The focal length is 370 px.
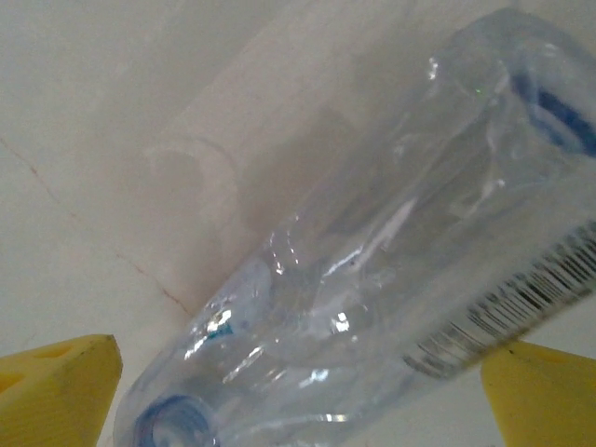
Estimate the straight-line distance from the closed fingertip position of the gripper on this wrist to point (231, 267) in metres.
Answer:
0.052

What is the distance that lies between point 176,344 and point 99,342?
2.74 inches

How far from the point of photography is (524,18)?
88 mm

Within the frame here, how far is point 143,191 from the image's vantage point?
0.133 meters

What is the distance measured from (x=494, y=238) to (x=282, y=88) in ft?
0.238

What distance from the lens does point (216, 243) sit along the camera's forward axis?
0.438 ft

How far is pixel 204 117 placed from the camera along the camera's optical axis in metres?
0.117

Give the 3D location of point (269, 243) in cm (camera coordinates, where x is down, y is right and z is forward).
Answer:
(0.7, -0.9, 12.7)

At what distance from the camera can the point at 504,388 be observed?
0.086 meters

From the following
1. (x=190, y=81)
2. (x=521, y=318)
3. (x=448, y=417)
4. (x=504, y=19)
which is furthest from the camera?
(x=448, y=417)

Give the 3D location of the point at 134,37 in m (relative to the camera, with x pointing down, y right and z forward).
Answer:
(-0.058, -0.051, 0.114)

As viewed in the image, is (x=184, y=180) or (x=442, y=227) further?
(x=184, y=180)

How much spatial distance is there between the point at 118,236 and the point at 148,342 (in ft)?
0.168

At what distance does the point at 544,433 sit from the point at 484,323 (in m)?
0.031

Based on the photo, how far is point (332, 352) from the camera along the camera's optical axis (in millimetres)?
84

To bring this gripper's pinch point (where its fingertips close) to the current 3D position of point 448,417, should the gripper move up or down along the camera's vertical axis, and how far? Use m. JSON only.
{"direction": "down", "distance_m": 0.038}

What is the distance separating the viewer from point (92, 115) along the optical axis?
127 mm

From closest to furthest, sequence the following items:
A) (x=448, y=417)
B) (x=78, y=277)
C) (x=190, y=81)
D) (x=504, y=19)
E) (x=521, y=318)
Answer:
(x=521, y=318), (x=504, y=19), (x=190, y=81), (x=448, y=417), (x=78, y=277)

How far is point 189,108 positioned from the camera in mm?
117

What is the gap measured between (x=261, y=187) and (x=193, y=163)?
0.99 inches

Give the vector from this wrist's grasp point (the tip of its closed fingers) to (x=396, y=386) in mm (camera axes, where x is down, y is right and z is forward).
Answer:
(2, 20, -15)

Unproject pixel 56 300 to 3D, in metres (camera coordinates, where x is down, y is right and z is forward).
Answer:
(0.035, -0.110, 0.167)

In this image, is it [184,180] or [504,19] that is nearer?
[504,19]

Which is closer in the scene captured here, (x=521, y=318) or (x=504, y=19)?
(x=521, y=318)

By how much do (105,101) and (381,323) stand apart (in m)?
0.114

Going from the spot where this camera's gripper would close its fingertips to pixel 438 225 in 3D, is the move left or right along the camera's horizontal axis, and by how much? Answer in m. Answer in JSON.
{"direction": "right", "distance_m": 0.026}

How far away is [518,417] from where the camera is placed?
81 millimetres
